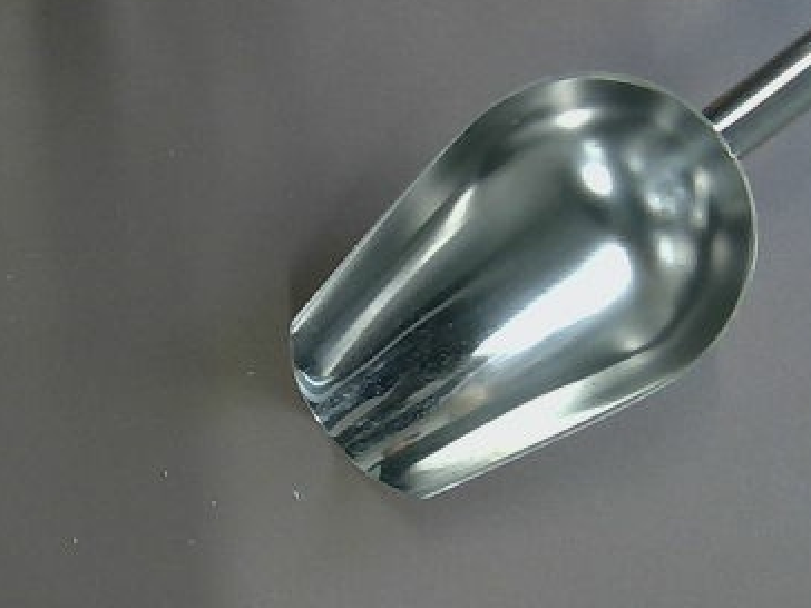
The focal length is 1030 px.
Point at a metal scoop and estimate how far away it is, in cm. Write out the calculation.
Position in the image: (538, 286)
Opposite edges: (562, 79), (751, 268)
Size in the image = √((751 − 562)² + (268 − 79)²) = 267 px
Physical size ≈ 7.7 cm
Distance = focal length × physical size ÷ size in the image = 1030 × 7.7 ÷ 267 = 29.7 cm
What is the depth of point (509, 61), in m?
0.339
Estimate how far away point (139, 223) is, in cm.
34.1
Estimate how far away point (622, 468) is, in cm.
34.1
